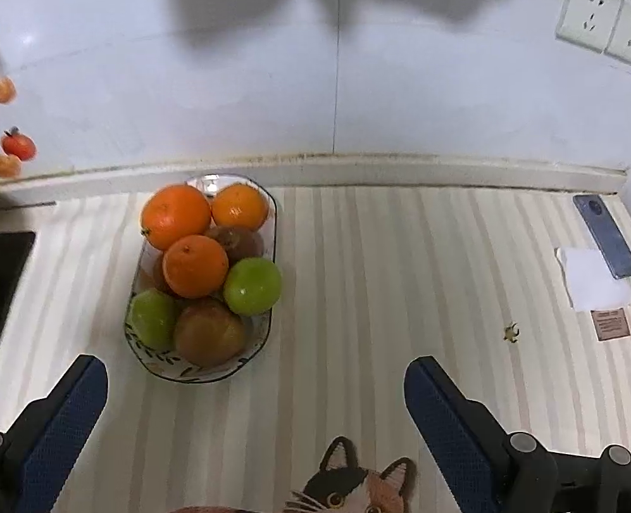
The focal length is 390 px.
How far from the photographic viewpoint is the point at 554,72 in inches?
15.38

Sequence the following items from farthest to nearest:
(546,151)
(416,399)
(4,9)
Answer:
(546,151) → (4,9) → (416,399)

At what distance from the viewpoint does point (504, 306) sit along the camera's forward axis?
43.8 cm

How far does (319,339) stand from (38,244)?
42.1cm

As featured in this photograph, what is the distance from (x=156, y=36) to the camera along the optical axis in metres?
0.338

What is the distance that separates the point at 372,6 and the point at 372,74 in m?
0.086

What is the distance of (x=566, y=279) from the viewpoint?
45.6cm

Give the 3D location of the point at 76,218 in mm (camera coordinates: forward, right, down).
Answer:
(490, -344, -55)

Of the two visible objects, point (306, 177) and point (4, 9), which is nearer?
point (4, 9)

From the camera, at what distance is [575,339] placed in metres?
0.413

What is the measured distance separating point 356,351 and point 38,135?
1.634 feet

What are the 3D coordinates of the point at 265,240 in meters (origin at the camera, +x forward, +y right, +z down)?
(0.452, -0.058, -0.018)

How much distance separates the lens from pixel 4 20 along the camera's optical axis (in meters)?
0.269

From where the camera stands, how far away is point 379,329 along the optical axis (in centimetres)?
42.0

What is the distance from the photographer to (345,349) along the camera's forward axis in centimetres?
40.7

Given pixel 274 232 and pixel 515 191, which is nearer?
pixel 274 232

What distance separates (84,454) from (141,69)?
42.9 cm
